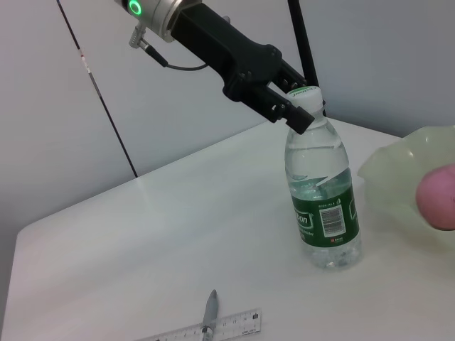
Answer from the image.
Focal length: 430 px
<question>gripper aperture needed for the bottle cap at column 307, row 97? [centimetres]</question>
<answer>Looks like 2.7 centimetres.</answer>
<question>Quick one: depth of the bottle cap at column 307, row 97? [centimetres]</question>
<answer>Roughly 37.0 centimetres.</answer>
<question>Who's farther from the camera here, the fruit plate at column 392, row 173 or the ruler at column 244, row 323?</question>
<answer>The farther one is the fruit plate.</answer>
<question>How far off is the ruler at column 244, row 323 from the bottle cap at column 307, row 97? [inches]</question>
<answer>Roughly 8.4 inches in a straight line.</answer>
